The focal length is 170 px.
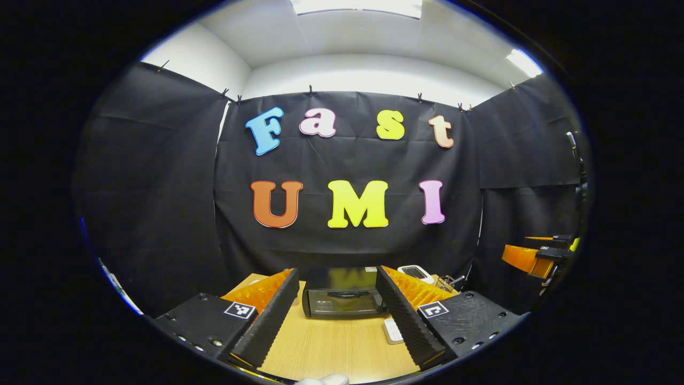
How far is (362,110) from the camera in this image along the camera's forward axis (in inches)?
36.78

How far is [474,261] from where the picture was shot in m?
0.82

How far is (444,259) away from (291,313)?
3.100 feet

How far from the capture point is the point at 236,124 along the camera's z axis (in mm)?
859

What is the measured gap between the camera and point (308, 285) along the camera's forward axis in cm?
49.5

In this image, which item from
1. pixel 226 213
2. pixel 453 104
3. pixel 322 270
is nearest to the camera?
pixel 322 270

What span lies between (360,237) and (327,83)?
4.158 feet

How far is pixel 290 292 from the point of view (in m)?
0.11

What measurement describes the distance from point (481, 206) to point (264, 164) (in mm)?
1401

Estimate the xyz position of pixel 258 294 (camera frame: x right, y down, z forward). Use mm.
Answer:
(-55, 75, 87)

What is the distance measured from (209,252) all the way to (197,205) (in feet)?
1.02

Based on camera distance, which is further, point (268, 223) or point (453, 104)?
point (453, 104)

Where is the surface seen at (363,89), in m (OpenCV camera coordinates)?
(0.171, -0.903, 1.035)

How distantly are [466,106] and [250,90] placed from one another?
1963 mm

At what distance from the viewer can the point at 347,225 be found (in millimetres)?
902

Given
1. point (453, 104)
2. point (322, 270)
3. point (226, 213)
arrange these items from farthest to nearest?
point (453, 104) > point (226, 213) > point (322, 270)

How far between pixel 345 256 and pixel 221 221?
2.493 feet

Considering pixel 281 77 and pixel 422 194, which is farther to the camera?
pixel 281 77

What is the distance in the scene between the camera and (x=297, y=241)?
2.864ft

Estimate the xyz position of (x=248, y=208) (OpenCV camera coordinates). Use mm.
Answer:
(-517, 79, 857)

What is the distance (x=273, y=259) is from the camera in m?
0.86

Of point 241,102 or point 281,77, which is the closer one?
point 241,102

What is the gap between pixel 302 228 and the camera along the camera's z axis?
34.74 inches
